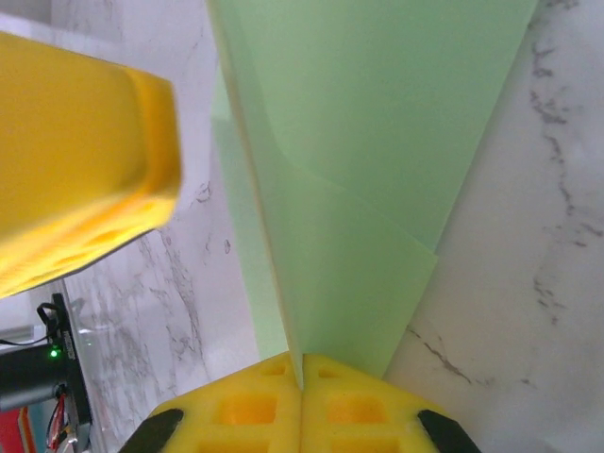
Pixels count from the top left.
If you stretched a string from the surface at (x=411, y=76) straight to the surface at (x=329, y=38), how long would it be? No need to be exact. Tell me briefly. Roughly 3 cm.
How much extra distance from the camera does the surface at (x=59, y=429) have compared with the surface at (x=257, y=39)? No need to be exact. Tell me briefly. About 28 cm.
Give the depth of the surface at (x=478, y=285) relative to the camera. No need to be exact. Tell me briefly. I'd say 7 cm.
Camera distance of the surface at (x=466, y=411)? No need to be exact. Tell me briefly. Around 7 cm.
